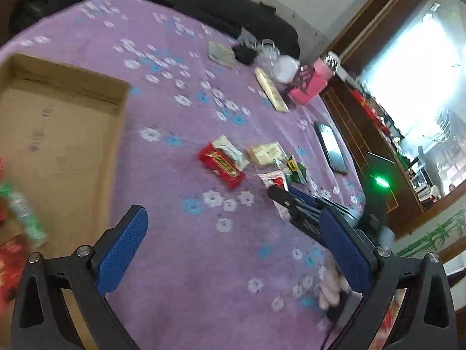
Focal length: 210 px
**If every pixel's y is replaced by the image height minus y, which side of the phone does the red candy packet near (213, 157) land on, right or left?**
left

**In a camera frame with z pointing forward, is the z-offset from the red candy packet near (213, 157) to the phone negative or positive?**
positive

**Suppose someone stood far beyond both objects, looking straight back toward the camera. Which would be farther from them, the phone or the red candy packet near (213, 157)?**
the red candy packet

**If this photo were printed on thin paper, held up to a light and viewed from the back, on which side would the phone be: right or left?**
left

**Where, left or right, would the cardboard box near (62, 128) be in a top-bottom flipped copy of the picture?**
left

